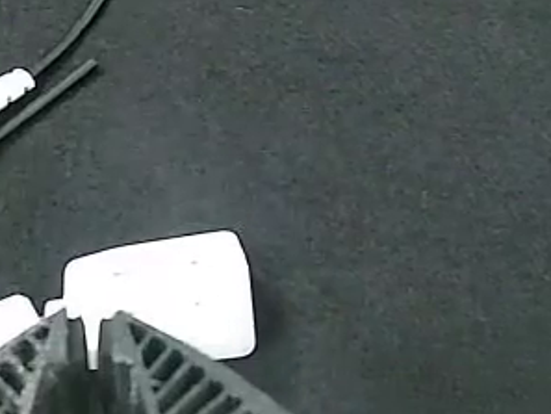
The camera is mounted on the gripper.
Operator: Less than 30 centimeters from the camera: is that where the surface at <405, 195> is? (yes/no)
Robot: Yes
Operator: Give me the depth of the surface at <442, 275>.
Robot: 23.9 centimeters
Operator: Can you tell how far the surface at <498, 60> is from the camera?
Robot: 27.9 centimeters
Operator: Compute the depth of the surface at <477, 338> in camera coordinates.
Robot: 22.9 centimeters
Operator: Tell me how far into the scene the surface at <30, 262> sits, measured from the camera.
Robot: 24.2 centimeters
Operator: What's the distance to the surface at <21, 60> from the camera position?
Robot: 28.4 centimeters
